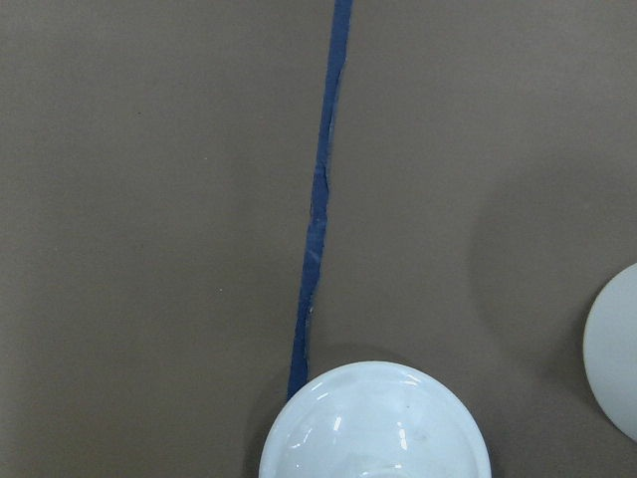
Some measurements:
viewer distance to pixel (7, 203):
234 millimeters
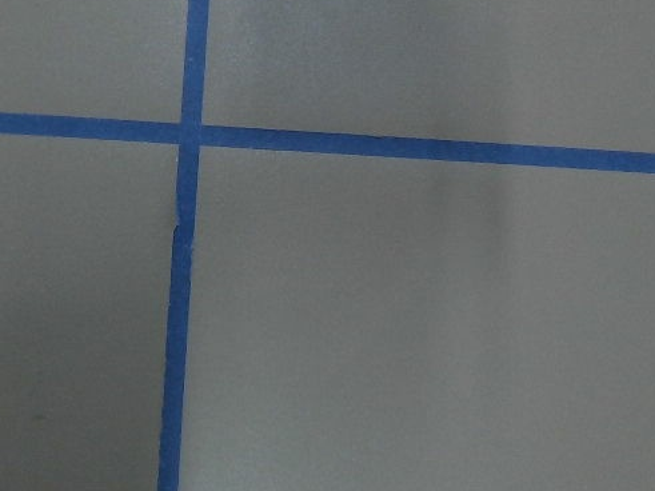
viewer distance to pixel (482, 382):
321 millimeters
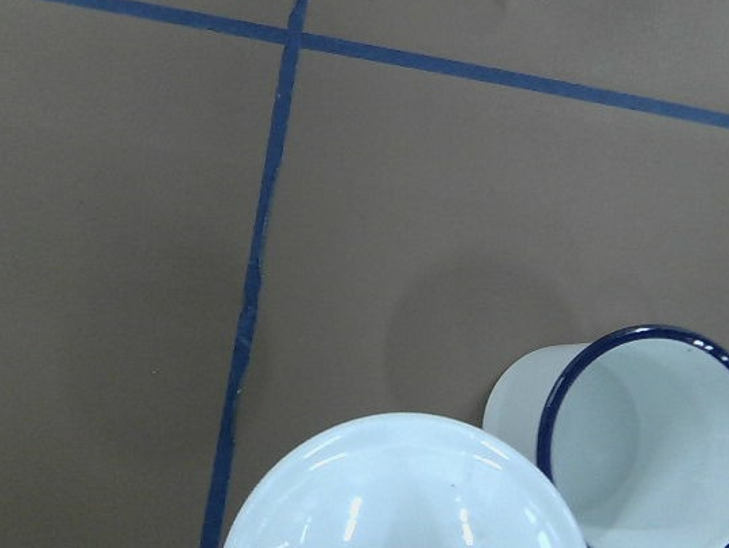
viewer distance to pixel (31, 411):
331 millimeters
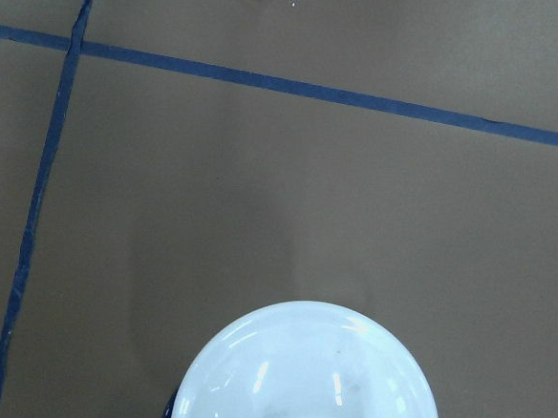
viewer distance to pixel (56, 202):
315 millimeters
